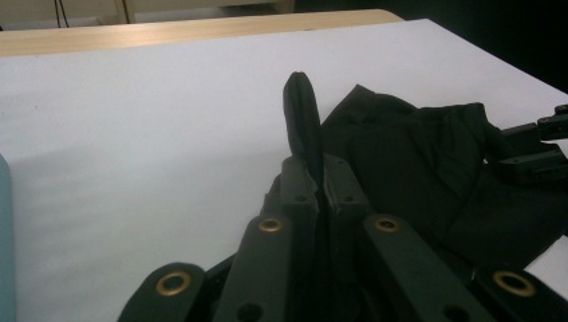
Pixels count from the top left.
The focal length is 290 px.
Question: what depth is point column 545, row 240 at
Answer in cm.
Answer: 22.3 cm.

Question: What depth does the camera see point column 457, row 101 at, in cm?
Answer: 35.4 cm.

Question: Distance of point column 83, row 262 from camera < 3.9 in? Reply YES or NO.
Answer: NO.

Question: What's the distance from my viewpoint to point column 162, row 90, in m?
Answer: 0.267 m.

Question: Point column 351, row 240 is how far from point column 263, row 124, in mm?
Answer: 191 mm.

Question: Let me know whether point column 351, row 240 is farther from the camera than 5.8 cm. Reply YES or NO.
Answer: YES.

